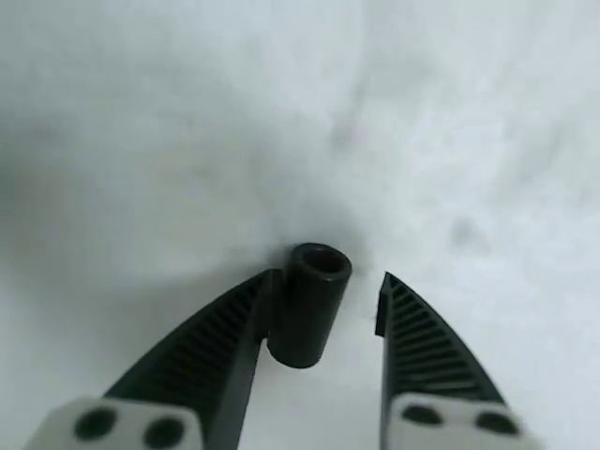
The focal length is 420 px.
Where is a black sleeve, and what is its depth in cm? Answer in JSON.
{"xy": [307, 317], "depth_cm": 12.1}
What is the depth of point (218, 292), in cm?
13.1
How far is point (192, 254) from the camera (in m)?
0.125
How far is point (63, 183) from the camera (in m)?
0.114
